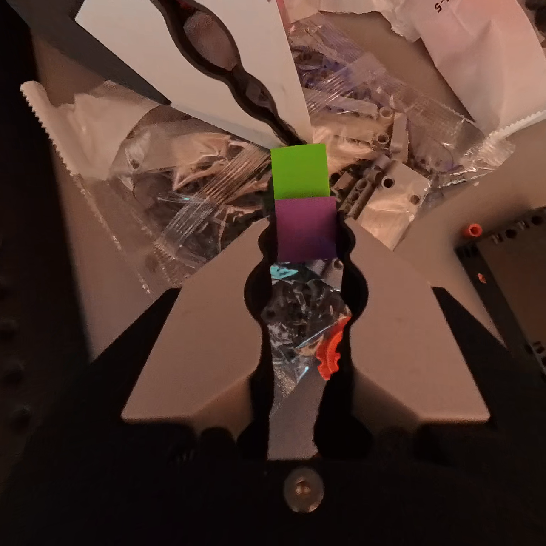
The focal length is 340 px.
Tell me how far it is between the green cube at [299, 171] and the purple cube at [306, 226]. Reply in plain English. A straight line from the green cube at [299, 171] to the purple cube at [306, 226] would be 2.9 cm long.
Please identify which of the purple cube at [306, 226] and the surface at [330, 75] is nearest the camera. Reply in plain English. Measured from the camera, the closer of the purple cube at [306, 226] and the surface at [330, 75] is the purple cube at [306, 226].
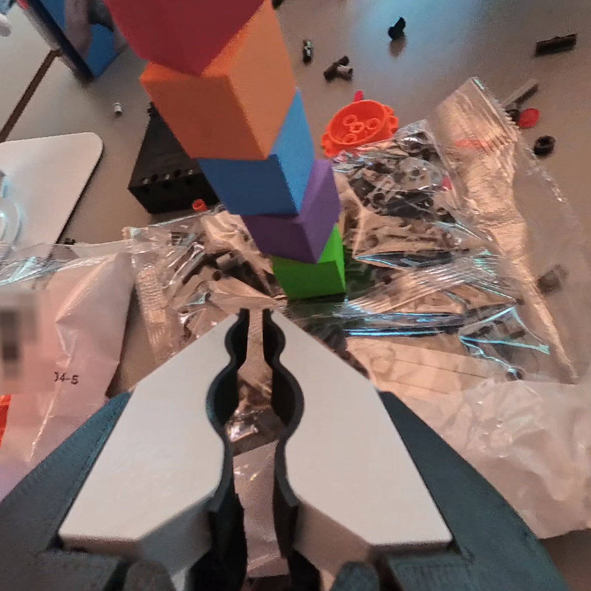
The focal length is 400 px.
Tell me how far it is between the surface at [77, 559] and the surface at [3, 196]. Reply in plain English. A straight line from the surface at [77, 559] to the surface at [3, 196] would be 38.1 cm long.
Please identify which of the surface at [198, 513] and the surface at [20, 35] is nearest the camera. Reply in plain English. Measured from the camera, the closer of the surface at [198, 513] and the surface at [20, 35] is the surface at [198, 513].
